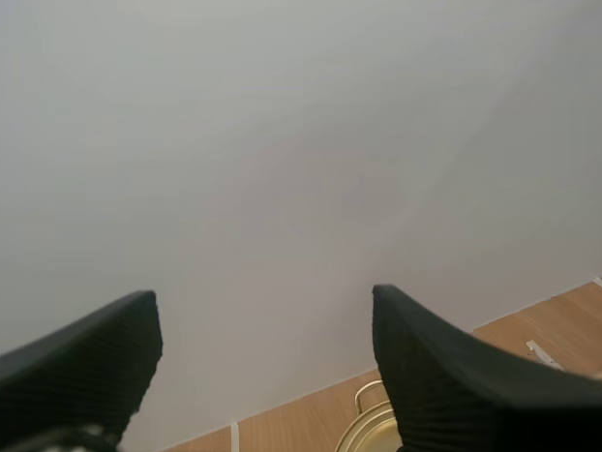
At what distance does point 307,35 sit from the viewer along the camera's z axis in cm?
37.1

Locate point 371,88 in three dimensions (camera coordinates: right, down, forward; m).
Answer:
(0.076, -0.149, 0.404)

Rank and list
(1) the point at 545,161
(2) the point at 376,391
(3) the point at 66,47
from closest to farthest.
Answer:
(3) the point at 66,47
(1) the point at 545,161
(2) the point at 376,391

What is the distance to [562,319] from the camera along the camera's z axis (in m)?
0.540

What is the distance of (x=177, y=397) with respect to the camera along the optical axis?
53.5cm

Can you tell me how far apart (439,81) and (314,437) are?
48.2cm

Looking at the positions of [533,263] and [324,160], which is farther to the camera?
[533,263]

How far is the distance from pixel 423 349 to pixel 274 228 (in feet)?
1.252

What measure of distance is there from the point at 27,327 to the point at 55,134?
0.788ft

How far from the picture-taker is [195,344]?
50.3 centimetres

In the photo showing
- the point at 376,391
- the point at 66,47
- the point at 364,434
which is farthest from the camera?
the point at 376,391

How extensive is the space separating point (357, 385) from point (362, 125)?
381 mm

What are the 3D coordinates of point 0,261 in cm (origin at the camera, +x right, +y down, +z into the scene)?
(-32.5, 3.9, 41.2)

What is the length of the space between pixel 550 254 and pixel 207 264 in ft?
1.605

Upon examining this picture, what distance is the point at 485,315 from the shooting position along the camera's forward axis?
0.571 metres

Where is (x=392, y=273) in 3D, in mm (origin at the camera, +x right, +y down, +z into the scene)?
(124, 64, 509)

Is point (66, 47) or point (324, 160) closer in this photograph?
point (66, 47)

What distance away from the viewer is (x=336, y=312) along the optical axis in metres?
0.520

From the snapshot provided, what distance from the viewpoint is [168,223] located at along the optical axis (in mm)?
427

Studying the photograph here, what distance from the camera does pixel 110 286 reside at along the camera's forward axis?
44.8 cm

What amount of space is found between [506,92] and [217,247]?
0.387m

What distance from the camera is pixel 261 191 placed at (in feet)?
1.411

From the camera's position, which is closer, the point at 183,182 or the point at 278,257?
the point at 183,182
